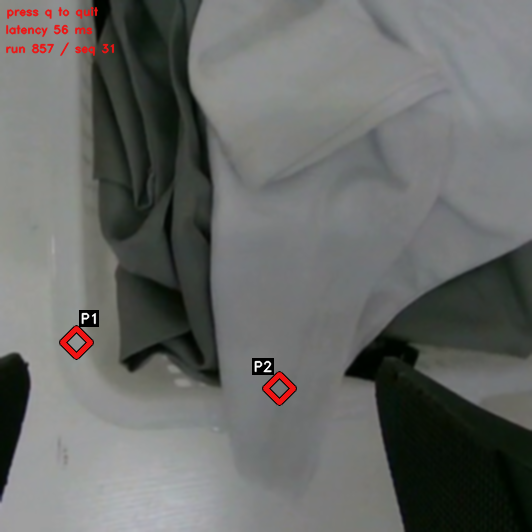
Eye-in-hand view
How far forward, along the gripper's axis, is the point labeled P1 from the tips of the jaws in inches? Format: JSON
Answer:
{"value_in": 2}
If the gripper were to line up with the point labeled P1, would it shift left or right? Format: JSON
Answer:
{"value": "left"}
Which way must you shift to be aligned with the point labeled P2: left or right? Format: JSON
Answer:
{"value": "right"}
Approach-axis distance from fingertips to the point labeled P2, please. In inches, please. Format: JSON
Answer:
{"value_in": 2}
